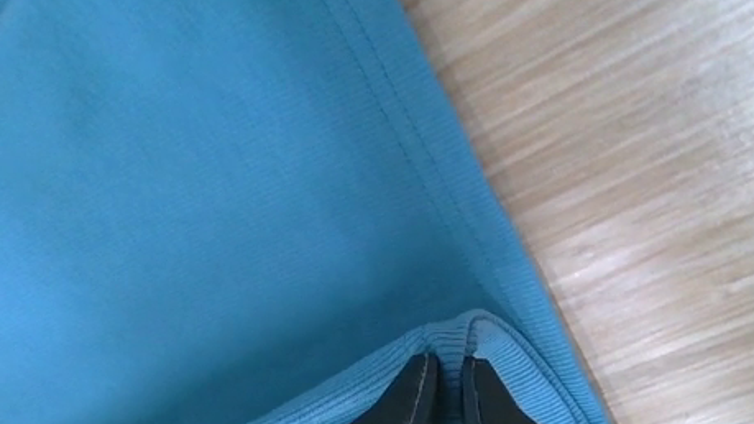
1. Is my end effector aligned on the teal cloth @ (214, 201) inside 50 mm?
No.
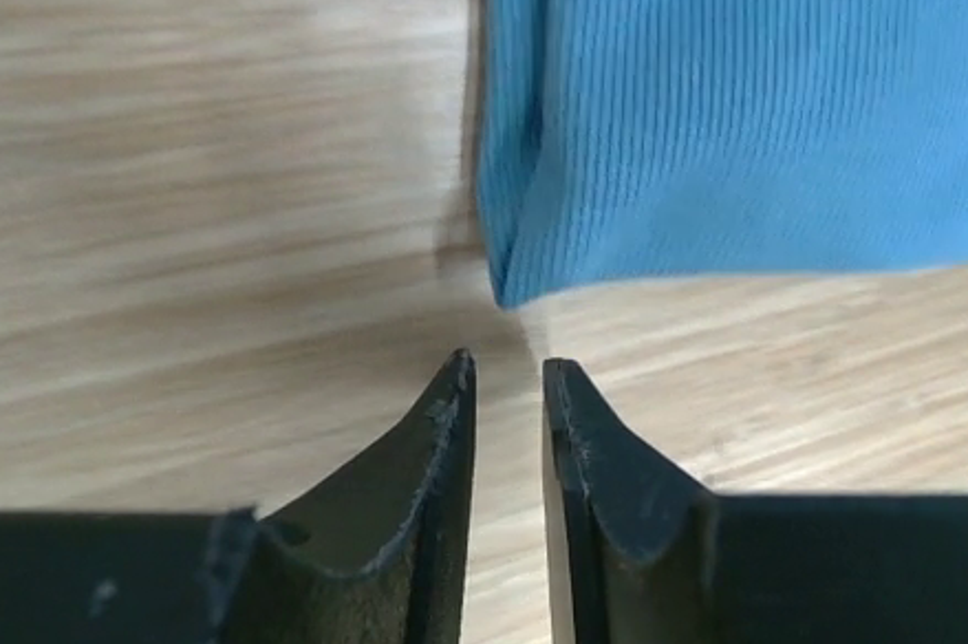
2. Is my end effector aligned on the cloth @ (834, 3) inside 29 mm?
No.
